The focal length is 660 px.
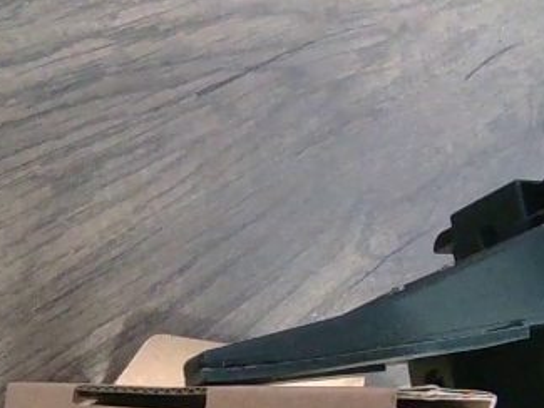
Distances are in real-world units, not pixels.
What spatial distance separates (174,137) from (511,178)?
0.238 metres

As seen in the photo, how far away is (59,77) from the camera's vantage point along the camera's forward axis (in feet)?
0.704

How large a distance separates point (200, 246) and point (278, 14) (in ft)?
0.370

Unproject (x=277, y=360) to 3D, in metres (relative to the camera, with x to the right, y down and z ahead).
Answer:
(0.001, 0.030, 0.126)

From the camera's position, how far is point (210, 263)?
0.243m

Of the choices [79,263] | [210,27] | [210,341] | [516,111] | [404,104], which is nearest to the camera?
[79,263]

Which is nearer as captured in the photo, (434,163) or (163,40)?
(163,40)

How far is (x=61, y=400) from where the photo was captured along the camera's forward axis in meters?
0.156

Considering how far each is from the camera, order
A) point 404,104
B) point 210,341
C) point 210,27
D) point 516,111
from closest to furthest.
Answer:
point 210,341 < point 210,27 < point 404,104 < point 516,111

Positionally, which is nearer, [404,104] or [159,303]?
[159,303]

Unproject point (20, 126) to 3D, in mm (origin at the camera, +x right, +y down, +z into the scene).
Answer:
(-79, -25, 202)

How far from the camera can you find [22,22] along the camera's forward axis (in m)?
0.209

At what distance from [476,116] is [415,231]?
3.70 inches

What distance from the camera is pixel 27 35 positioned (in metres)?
0.209

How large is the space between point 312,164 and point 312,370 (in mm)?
171

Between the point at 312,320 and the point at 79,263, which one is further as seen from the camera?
the point at 312,320

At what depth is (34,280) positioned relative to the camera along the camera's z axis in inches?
7.71

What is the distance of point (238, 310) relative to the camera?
24.8 cm

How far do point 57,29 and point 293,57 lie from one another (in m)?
0.110

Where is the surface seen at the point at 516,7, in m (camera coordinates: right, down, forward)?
(0.153, -0.123, 0.441)

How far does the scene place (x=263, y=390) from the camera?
0.362 feet

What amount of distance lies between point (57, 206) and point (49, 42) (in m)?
0.055

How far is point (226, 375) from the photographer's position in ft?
0.410
